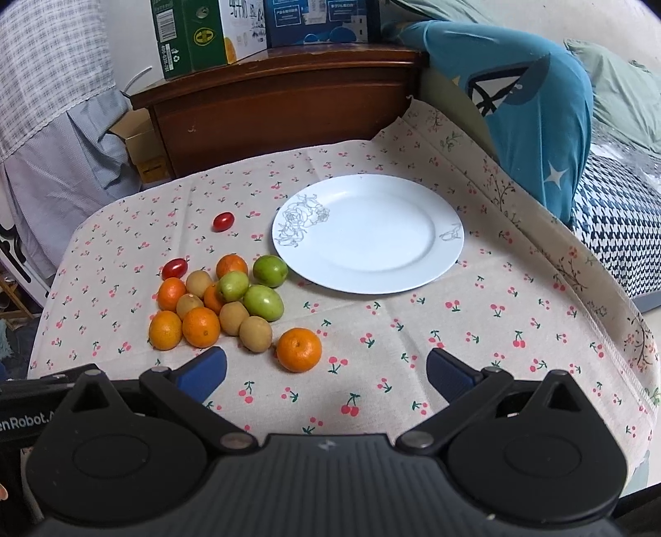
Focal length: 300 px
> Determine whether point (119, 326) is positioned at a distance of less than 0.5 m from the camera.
yes
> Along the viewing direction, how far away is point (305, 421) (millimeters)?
around 199 mm
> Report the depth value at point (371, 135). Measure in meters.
around 0.499 m
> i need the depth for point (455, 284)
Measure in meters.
around 0.272 m
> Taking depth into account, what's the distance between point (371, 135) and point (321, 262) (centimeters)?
around 32.1 cm
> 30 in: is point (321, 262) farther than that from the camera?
no
